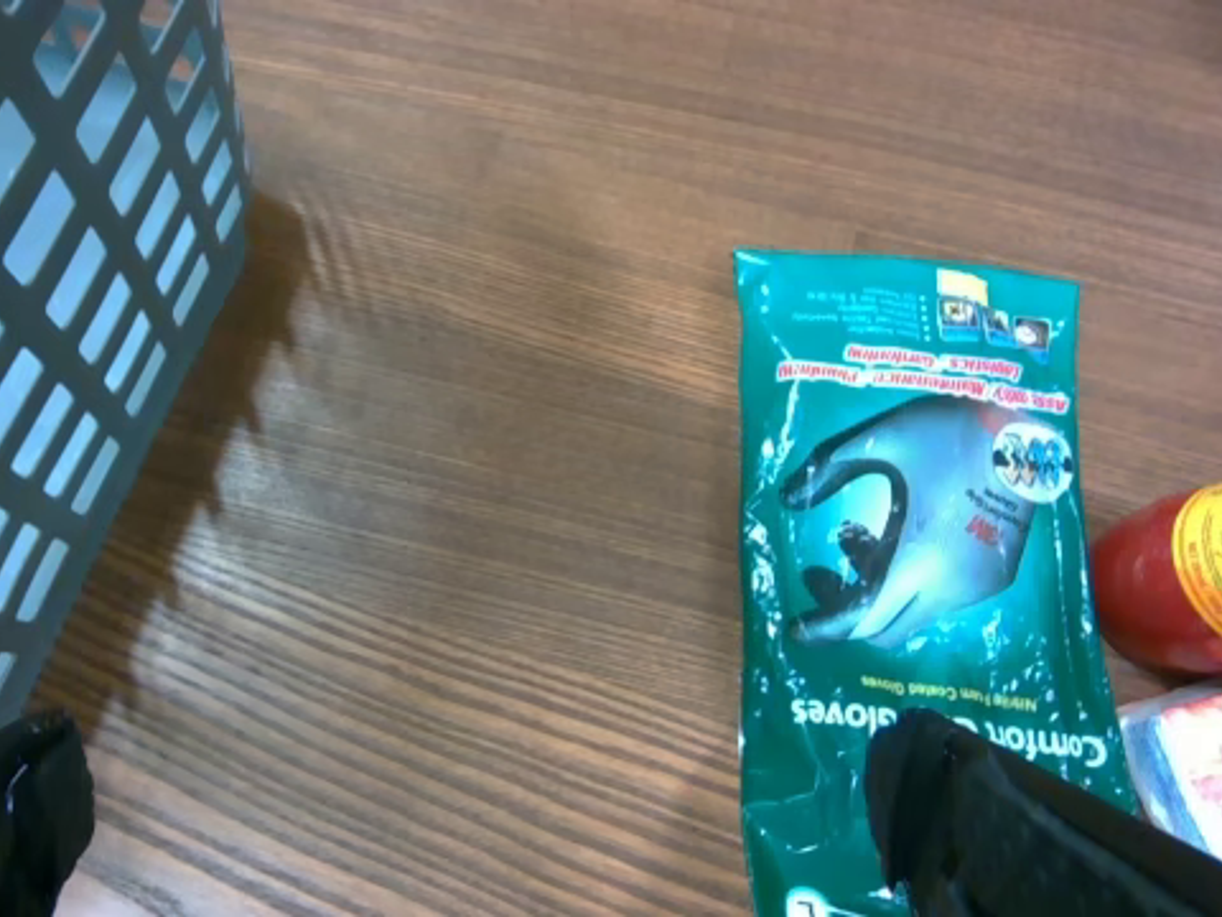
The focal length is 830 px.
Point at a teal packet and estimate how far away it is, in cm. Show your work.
Position in the image: (915, 556)
Edges: (747, 583), (1088, 580)
Apparent size = sqrt((1088 - 747)**2 + (583 - 580)**2) = 341 px
Physical size ~ 12.4 cm
Distance = focal length * physical size / apparent size = 830 * 12.4 / 341 = 30.2 cm
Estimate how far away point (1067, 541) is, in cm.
30.0
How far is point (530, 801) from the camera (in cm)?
28.5
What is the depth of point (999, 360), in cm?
32.1
